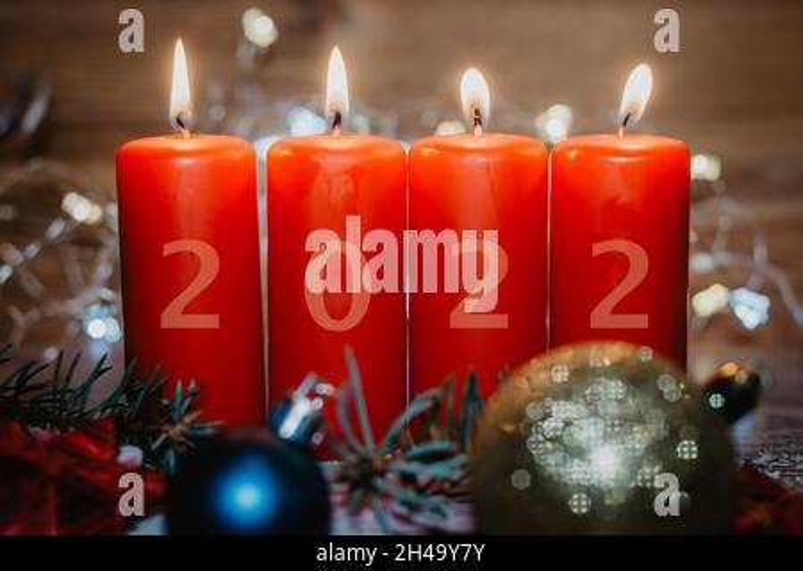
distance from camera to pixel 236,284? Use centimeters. about 66.6 centimeters
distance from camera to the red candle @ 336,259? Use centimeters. about 65.7 centimeters
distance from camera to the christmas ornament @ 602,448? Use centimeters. about 57.4 centimeters
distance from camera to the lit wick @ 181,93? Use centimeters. about 67.2 centimeters
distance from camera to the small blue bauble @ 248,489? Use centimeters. about 56.5 centimeters
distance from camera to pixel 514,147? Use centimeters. about 65.4 centimeters
